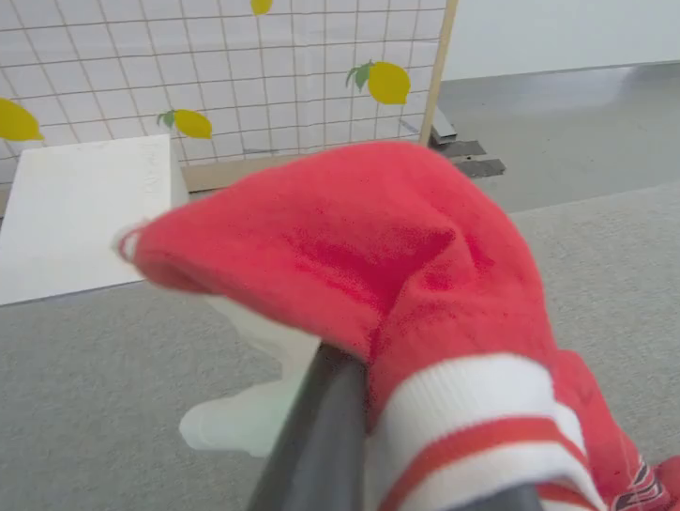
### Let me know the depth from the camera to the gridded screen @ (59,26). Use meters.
It's 0.600 m away.

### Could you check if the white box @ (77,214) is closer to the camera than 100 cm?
yes

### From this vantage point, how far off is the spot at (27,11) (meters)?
Roughly 0.578 m.

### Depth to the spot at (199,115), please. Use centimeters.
75.5 cm, roughly.

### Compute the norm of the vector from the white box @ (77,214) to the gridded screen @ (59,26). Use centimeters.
About 24.9 cm, straight-line.

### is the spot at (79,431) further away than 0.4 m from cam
no

